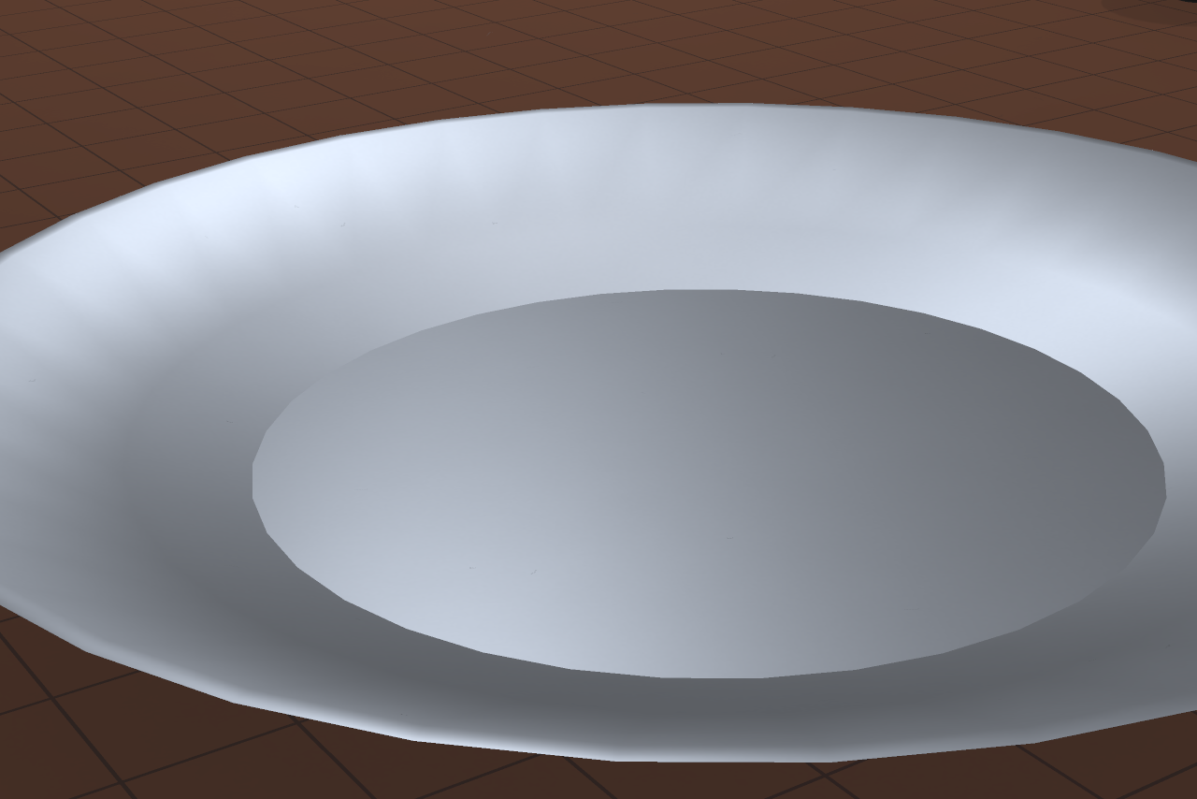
Input: How much farther from the viewer is the spot at 454,213 than the plate at 626,432, in inches? No need to be exact. Answer in JSON.
Output: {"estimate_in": 3}
Input: Would you say the spot at 380,134 is behind the spot at 339,667, depth-wise, from the camera's view? Answer in JSON.
Output: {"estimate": true}
Input: Find the distance between the spot at 1010,282 and the camera. (in inches) No need to be exact. Answer in JSON.
Output: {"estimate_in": 15}
Input: How far back is the spot at 88,94 relative to the spot at 85,257, as seen by the camera, in inches? No need to be exact. Answer in JSON.
Output: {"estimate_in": 7}
